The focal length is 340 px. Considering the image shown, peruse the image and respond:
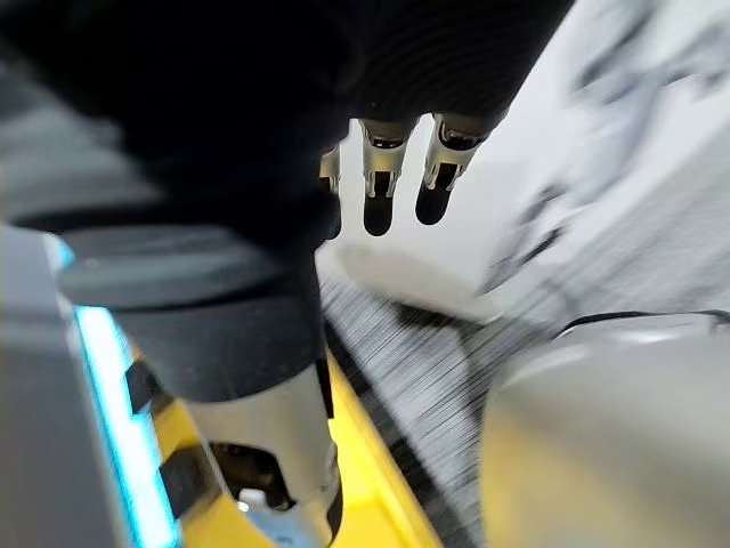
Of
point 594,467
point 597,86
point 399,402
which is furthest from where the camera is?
point 399,402

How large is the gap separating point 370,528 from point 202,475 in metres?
0.317

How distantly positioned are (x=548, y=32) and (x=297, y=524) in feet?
0.374

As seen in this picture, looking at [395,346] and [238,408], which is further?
[395,346]

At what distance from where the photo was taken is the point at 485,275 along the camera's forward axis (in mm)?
360

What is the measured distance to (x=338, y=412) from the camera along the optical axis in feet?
1.590

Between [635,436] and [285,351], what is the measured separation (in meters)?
0.183

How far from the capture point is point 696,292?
0.418 metres

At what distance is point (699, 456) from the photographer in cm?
14.4

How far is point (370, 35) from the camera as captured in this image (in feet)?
0.184

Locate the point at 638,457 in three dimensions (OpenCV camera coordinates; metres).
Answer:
(0.130, 0.076, 0.153)

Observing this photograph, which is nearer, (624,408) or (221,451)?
(221,451)

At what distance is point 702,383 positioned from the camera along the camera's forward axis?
0.522ft

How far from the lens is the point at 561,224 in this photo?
0.367 meters

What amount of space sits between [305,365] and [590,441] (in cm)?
16.7

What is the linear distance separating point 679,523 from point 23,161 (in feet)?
0.754

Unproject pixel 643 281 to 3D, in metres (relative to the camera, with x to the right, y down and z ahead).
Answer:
(0.388, -0.012, 0.449)

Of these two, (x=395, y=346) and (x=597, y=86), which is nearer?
(x=597, y=86)

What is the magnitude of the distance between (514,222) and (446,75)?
0.253m

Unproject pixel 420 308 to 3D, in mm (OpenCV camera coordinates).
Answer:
(123, 35, 623)

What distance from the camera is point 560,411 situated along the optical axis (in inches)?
6.74

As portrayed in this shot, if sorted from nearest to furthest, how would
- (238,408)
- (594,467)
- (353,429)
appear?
(238,408) < (594,467) < (353,429)

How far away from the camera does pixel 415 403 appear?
61.2cm
